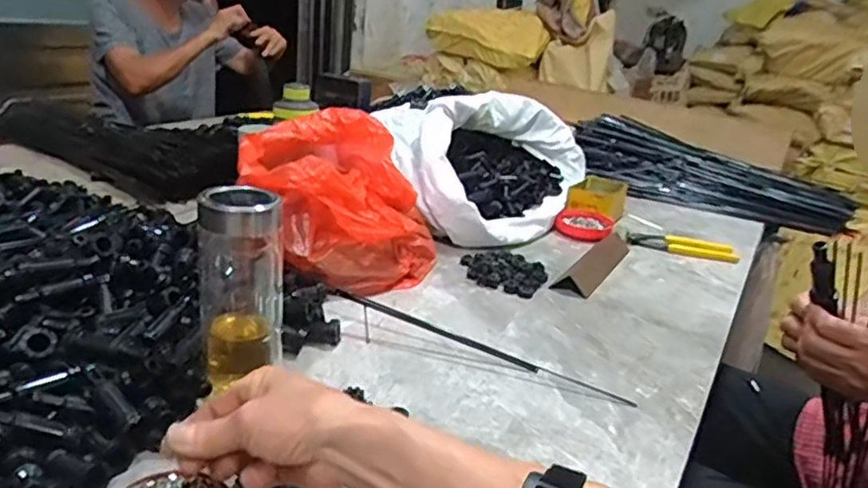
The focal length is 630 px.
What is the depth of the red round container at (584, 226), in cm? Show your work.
Opposite edges: (555, 218), (613, 231)
True size: about 9.6 cm
Size in pixels = sqrt((613 - 555)^2 + (231 - 218)^2) = 59 px
Depth = focal length * true size / size in pixels = 630 * 9.6 / 59 = 102.5 cm
